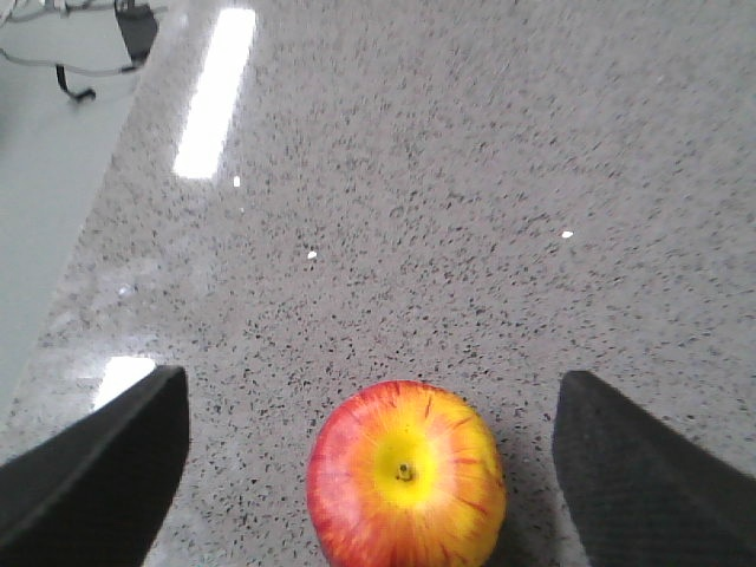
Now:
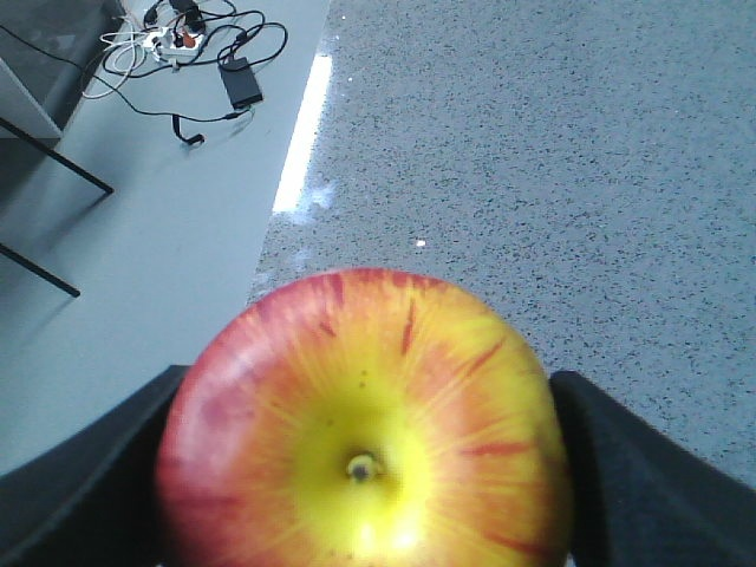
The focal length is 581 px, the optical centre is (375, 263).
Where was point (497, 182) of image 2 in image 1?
[424, 167]
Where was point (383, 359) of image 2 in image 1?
moved
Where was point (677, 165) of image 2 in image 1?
[665, 151]
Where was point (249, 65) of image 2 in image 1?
[151, 13]
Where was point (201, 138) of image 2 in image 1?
[92, 94]
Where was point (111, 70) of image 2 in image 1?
out of view
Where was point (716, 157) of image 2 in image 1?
[713, 142]
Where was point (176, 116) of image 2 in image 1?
[60, 68]
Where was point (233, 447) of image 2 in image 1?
moved
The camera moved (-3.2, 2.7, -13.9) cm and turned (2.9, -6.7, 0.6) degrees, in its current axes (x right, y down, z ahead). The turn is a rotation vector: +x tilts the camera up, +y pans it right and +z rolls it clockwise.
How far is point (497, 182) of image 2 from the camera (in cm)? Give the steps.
Match in image 1: (424, 167)
Lens distortion: small
Corrected for the turn = (424, 167) rotated by (-2.9, 6.7, -0.6) degrees = (492, 195)
Disparity in y = 195 - 182 = 13 px
Pixels from centre = 195 - 263 = -68 px
Depth = (focal length * move down - pixels from centre * move ahead) / disparity = (581 * 2.7 - (-68) * (-13.9)) / 13 = (1568.7 - 945.2) / 13 = 623.5 / 13 = 48.0 cm
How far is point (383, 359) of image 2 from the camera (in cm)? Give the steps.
Match in image 1: it moved, so can't triangulate
Depth by eye: about 9.5 cm
